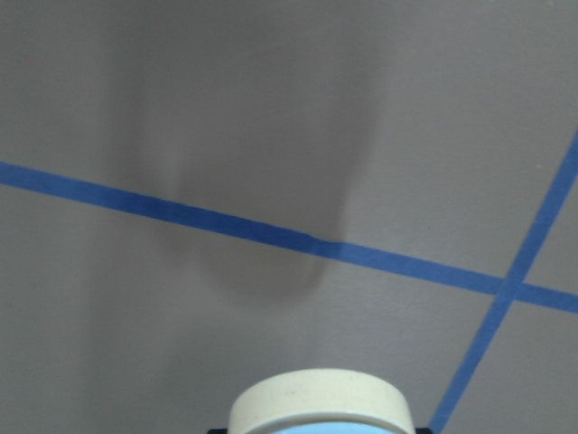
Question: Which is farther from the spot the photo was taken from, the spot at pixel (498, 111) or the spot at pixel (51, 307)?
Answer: spot at pixel (51, 307)

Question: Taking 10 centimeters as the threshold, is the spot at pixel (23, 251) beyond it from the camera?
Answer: Yes

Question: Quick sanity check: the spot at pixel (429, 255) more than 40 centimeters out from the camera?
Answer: No

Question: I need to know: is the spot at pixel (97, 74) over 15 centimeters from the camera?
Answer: Yes

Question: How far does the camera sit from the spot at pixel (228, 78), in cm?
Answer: 18.1

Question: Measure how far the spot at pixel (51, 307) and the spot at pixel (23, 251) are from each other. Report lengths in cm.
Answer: 3.4

